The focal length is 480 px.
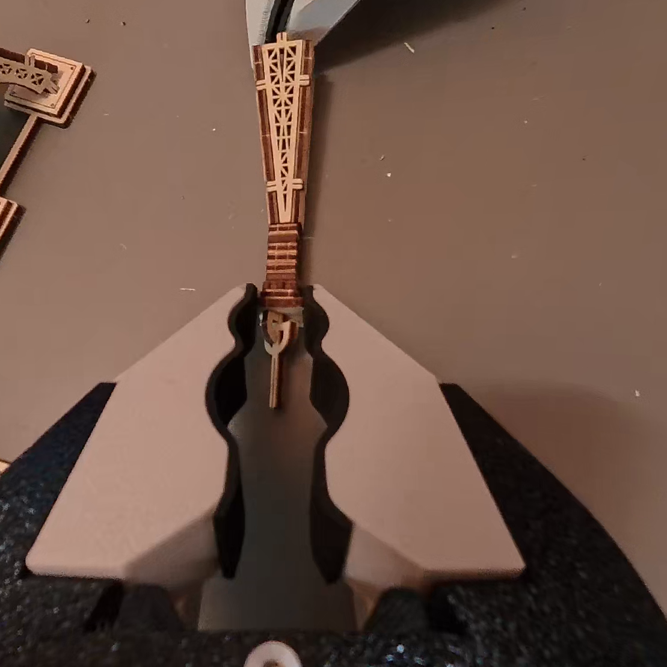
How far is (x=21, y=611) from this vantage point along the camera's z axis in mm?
54

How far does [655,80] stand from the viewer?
17.6 cm

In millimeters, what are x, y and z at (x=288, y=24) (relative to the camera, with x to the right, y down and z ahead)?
(-16, -99, 157)

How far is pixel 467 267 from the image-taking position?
6.24 inches

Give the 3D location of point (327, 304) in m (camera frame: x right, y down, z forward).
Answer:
(-0.002, -0.007, 0.123)

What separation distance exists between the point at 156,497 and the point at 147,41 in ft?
0.59

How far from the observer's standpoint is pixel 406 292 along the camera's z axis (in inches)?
6.15

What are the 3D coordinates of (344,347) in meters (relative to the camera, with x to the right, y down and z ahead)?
(0.002, 0.003, 0.108)

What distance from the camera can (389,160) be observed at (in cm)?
16.8

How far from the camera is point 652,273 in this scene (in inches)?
6.26

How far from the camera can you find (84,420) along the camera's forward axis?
0.08 meters

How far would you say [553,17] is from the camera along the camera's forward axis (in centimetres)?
18.2

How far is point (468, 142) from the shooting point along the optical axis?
0.17 m
